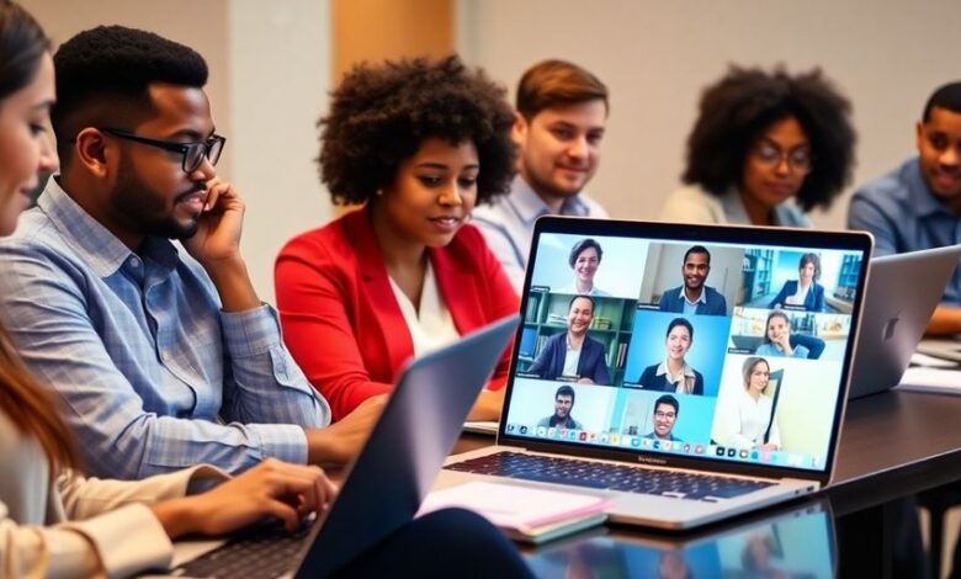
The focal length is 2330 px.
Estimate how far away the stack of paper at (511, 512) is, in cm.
201.4
